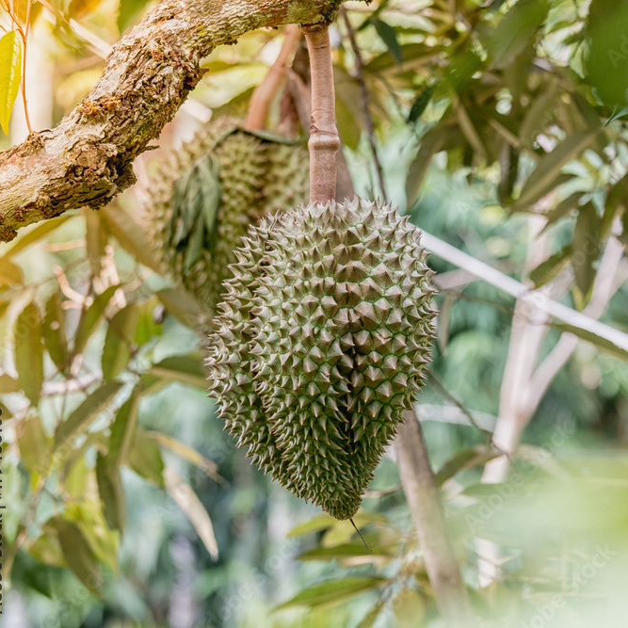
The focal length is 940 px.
what depth is the second durian fruit located at (323, 345) at
Round it.
About 68 centimeters
nearer the camera? the spot at pixel (279, 167) or the spot at pixel (278, 281)
The spot at pixel (278, 281)
Could you estimate how far the spot at pixel (270, 441) is from the camera? Round it.
About 72 centimeters
